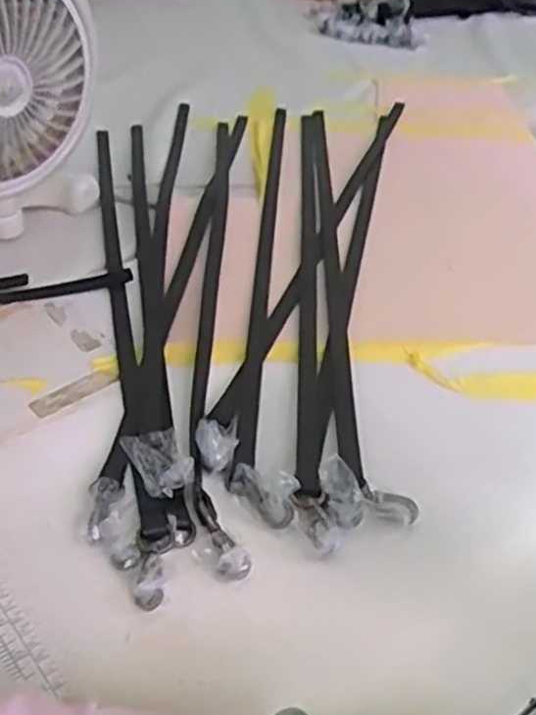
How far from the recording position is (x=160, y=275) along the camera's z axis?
27.01 inches

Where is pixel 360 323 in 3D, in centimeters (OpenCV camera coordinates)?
(7.7, -2.7, 64.2)

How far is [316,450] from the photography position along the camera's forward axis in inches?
20.09

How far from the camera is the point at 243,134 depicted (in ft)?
3.270

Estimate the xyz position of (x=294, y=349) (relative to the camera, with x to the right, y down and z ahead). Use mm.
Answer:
(21, -5, 616)

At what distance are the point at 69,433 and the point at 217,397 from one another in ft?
0.367

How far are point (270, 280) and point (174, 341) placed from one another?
0.132 meters

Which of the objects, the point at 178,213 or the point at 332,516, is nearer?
the point at 332,516

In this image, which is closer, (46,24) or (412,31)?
(46,24)

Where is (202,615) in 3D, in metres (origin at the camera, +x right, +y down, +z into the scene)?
(-0.038, 0.150, 0.412)

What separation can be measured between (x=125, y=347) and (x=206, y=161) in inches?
15.25

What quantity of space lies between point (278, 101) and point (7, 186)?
484 mm

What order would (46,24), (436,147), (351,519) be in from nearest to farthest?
(351,519)
(46,24)
(436,147)

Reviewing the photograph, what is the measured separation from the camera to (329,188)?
2.801 ft

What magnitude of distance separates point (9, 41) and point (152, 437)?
15.96 inches

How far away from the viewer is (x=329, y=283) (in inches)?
27.16

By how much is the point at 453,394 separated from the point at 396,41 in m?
0.947

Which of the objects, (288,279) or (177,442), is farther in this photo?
(288,279)

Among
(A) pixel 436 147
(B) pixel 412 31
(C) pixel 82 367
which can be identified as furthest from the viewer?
(B) pixel 412 31

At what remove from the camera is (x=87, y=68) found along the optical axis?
0.718m

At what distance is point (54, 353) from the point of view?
59.0 centimetres

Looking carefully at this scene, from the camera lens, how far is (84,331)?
0.619 m

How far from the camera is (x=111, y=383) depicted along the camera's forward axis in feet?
1.874
